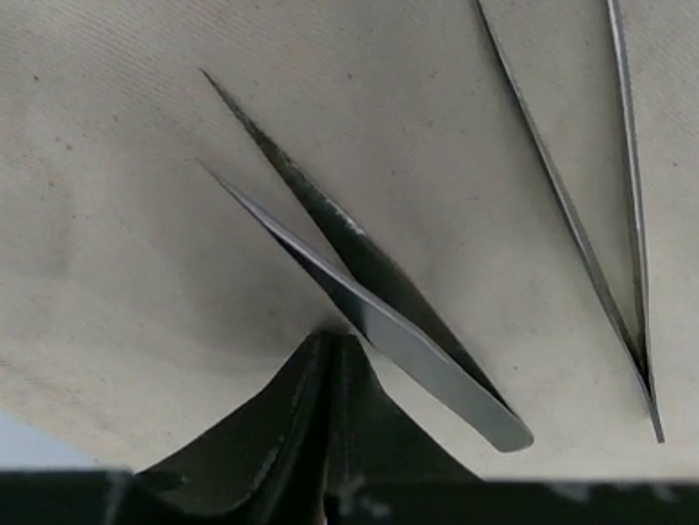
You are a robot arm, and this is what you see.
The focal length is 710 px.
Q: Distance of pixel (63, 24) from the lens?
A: About 9.2 cm from the camera.
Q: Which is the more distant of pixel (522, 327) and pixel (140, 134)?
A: The farther one is pixel (522, 327).
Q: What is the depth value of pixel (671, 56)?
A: Estimated at 9.6 cm.
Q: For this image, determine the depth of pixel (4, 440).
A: 18.5 cm from the camera.
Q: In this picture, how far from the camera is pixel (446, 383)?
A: Estimated at 15.5 cm.
